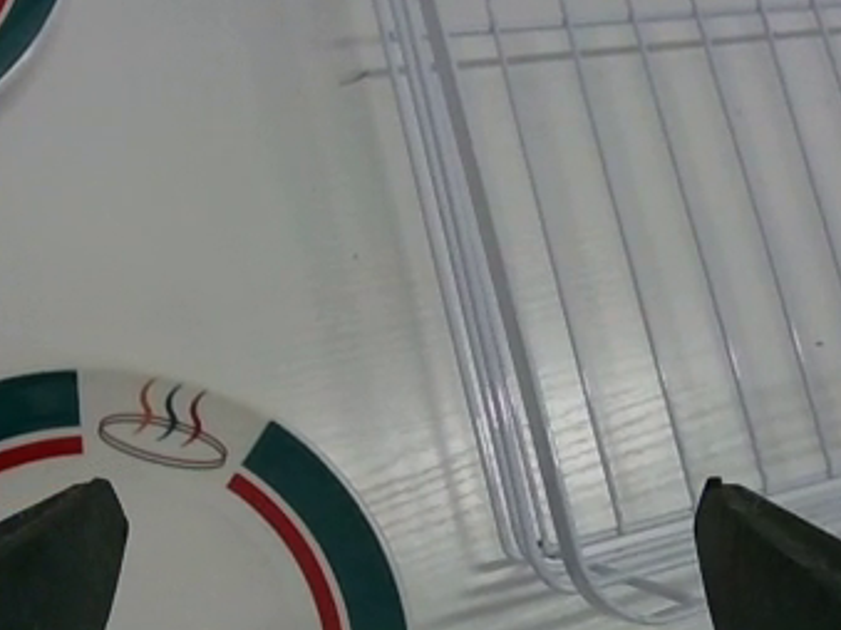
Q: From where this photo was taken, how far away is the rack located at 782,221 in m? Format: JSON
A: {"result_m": 0.409}
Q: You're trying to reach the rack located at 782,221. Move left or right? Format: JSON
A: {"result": "right"}
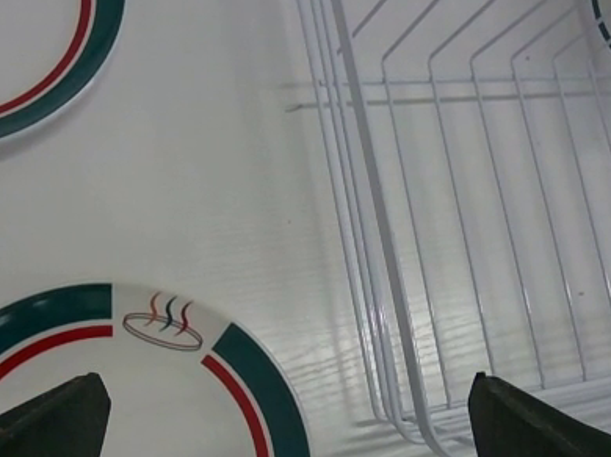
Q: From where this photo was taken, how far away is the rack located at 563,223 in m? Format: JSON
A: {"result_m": 0.400}
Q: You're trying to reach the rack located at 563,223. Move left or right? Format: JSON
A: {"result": "right"}
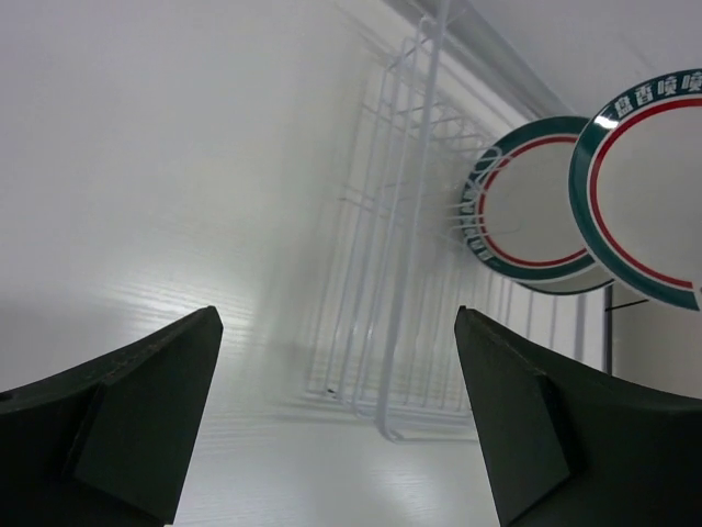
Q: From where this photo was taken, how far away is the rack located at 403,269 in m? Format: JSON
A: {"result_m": 0.481}
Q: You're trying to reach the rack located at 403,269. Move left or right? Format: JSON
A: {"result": "right"}
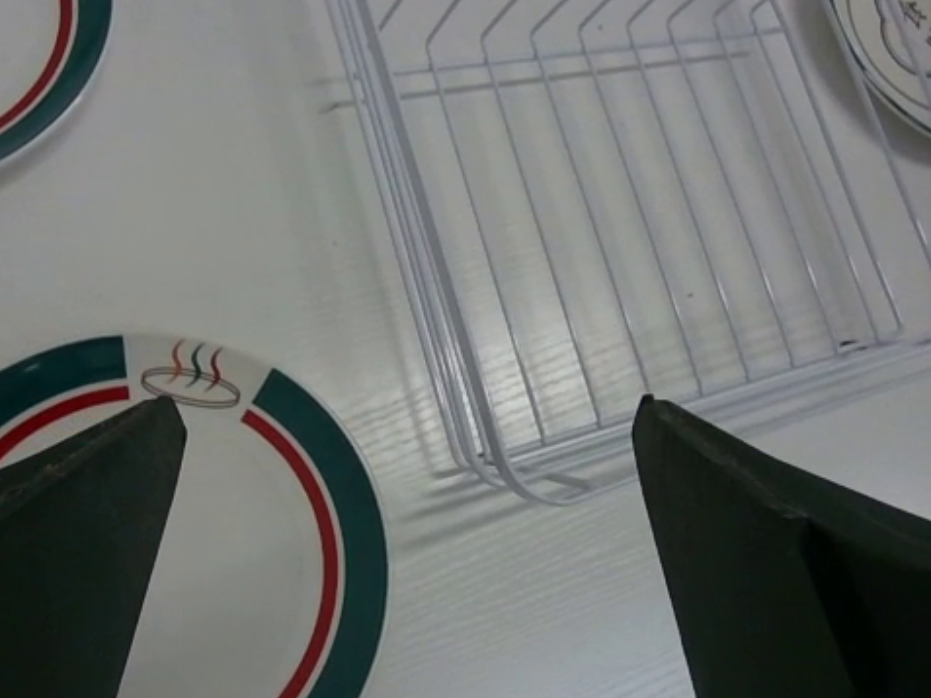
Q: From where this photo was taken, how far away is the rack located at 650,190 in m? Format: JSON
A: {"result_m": 0.428}
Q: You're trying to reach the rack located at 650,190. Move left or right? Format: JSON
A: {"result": "right"}
